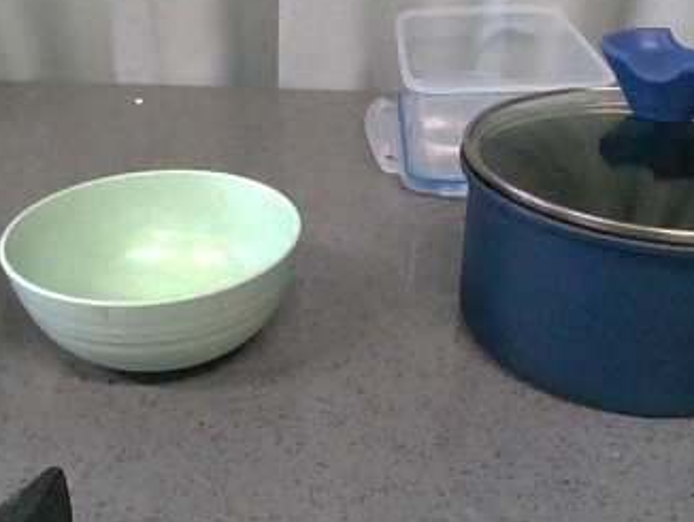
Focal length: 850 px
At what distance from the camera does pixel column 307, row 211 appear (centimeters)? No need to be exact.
I'd estimate 53 centimeters.

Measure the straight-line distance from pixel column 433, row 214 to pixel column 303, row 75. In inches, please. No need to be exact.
Straight line: 11 inches.

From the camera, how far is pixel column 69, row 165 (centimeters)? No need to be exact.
The depth is 60 centimeters.

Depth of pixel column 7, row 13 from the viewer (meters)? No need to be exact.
0.73 meters.

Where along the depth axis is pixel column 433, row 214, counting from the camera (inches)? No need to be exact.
That's 21 inches.

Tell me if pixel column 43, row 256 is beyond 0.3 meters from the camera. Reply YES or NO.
YES.

